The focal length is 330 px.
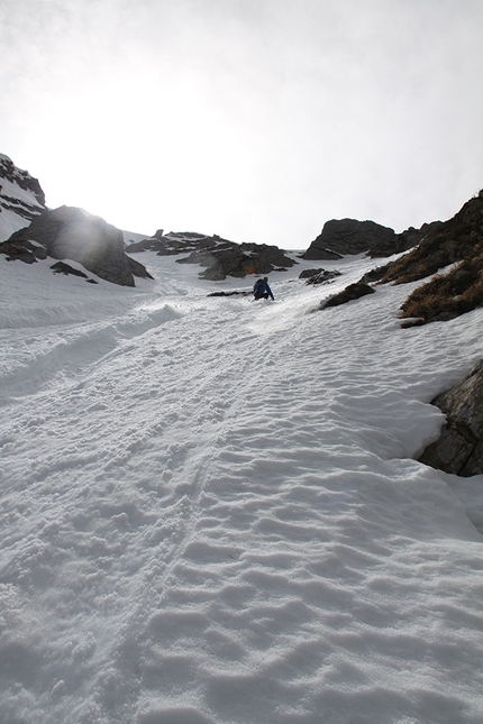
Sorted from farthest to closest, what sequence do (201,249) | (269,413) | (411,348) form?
(201,249)
(411,348)
(269,413)

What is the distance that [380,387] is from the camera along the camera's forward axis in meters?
6.28

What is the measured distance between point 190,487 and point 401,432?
10.6 feet

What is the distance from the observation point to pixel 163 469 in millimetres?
4699

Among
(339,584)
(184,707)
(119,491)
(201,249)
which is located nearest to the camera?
(184,707)

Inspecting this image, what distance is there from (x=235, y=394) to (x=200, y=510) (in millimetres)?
3383

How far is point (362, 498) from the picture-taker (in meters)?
3.93

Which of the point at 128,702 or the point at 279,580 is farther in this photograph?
the point at 279,580

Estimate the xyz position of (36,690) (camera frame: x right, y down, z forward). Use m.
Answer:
(-1.39, 2.24, 2.27)

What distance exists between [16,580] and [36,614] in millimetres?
533

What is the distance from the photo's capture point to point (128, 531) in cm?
366

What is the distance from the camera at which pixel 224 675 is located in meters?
2.21

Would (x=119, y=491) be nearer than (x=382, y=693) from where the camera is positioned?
No

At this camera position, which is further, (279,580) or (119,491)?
(119,491)

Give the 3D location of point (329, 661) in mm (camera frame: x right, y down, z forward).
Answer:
(600, 2040, 2275)

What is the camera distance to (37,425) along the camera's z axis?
266 inches

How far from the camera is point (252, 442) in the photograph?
5141mm

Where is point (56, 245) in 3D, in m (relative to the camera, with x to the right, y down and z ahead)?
(-17.17, -10.86, 31.08)

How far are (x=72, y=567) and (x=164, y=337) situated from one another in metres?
11.1

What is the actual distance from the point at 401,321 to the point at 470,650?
8.43 m

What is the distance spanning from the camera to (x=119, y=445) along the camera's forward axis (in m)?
5.46

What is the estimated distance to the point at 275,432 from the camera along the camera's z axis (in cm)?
533

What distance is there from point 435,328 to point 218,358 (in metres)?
5.80
